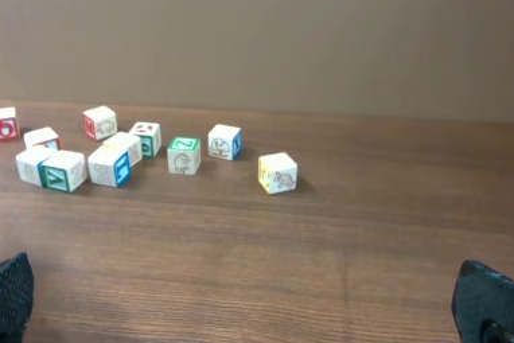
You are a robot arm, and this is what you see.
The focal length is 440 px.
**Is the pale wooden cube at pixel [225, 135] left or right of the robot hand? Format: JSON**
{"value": "left"}

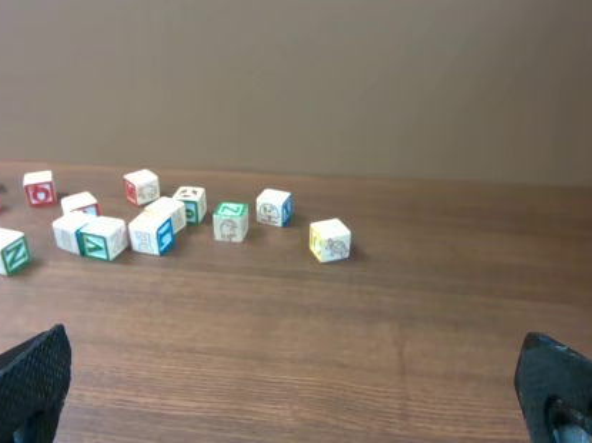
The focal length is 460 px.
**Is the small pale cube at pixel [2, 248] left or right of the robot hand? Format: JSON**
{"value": "left"}

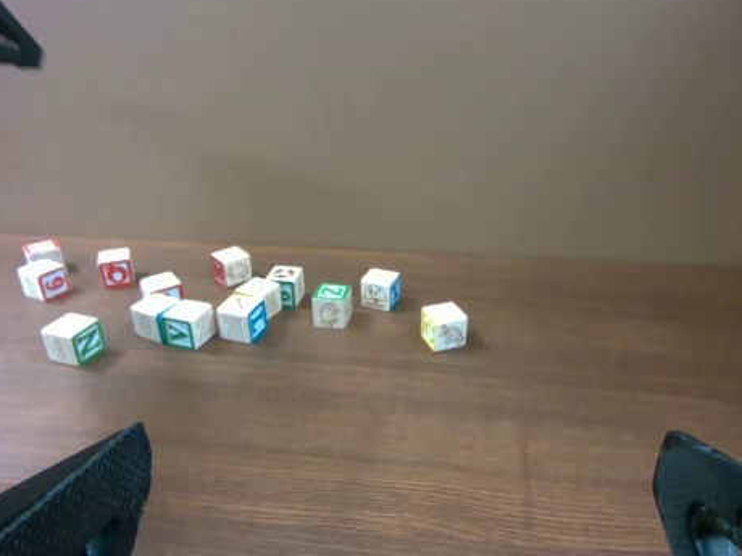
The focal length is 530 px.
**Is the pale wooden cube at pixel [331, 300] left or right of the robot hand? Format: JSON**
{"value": "left"}

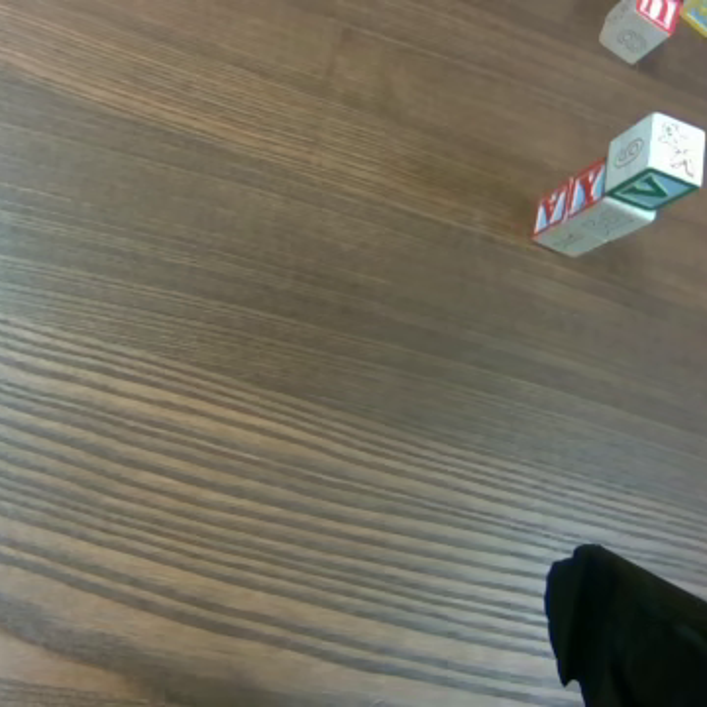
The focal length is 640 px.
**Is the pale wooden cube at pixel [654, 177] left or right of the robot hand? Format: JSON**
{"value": "right"}

